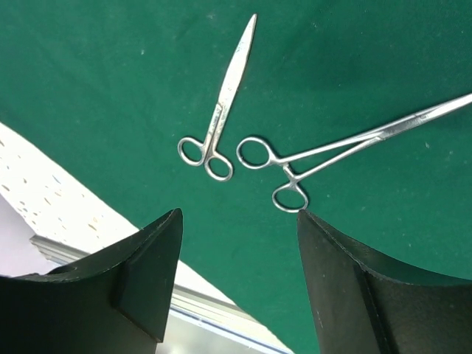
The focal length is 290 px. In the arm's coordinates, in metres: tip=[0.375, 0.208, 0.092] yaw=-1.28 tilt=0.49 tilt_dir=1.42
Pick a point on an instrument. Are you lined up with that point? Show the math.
Instrument: at (207, 147)
Spot straight below the gripper: (289, 143)
Offset right in the image: about -0.068 m
Offset up in the image: about -0.021 m
Image right, in the arm's axes = (cos(yaw), sin(yaw)) = (cos(-1.28), sin(-1.28)) = (0.287, -0.958)
Image up, in the arm's axes = (-sin(yaw), cos(yaw)) = (0.958, 0.287)
Move = offset right * image right + offset up * image up = -0.068 * (0.287, -0.958) + (-0.021) * (0.958, 0.287) = (-0.040, 0.059) m
Goal = tip + move = (0.375, 0.208) + (-0.040, 0.059) = (0.335, 0.267) m
Length of the move = sqrt((-0.040)^2 + 0.059^2) = 0.071 m
Lined up (within 0.02 m)? 0.071 >= 0.02, so no
